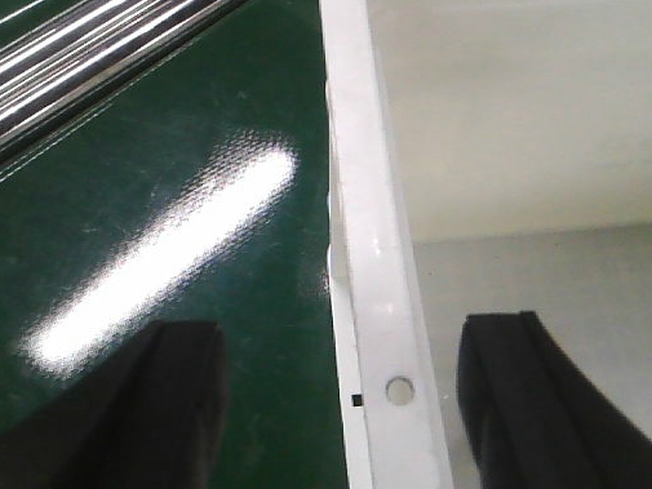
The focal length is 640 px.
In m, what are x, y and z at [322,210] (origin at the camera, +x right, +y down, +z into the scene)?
(-0.003, -0.022, 0.415)

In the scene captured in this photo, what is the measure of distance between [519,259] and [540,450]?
0.318 m

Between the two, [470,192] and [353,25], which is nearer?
[353,25]

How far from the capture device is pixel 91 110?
1.479 feet

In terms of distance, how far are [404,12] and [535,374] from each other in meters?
0.161

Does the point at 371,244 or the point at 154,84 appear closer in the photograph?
the point at 371,244

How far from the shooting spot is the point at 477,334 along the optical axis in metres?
0.104

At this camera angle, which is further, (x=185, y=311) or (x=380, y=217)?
(x=185, y=311)

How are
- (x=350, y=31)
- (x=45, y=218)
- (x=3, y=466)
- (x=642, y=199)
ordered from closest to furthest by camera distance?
(x=3, y=466)
(x=350, y=31)
(x=642, y=199)
(x=45, y=218)

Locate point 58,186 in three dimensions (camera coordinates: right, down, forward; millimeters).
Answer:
(-175, -39, 424)

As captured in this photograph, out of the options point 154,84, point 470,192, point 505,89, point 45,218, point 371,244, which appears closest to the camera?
point 371,244

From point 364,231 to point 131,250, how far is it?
0.900ft

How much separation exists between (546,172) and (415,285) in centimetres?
19.3

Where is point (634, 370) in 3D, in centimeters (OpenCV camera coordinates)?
(16.9, 6.9, 35.6)

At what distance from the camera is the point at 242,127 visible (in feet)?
1.454

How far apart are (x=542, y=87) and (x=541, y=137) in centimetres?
3.8

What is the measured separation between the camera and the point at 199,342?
104 mm

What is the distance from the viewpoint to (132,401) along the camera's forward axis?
91 mm

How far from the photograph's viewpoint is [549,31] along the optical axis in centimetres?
23.4

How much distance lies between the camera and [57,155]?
43.5 centimetres

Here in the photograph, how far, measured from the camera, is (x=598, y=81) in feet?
0.858

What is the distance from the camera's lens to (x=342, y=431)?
14.27 inches

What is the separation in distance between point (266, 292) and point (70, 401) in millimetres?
307
